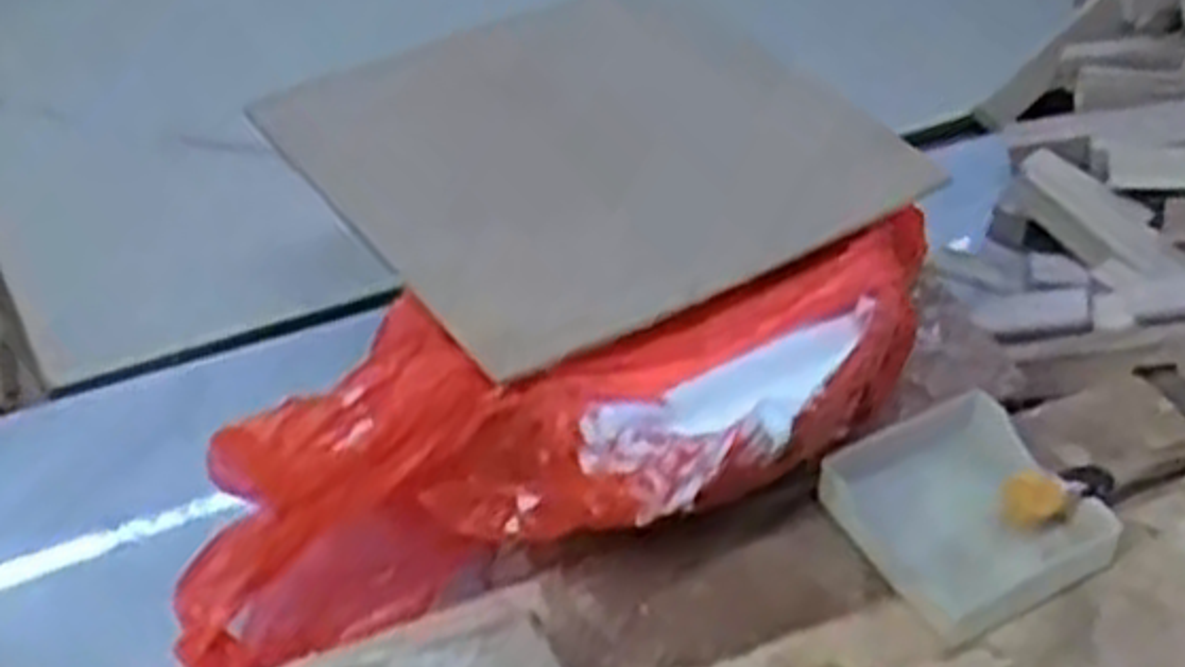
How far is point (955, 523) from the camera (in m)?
0.503
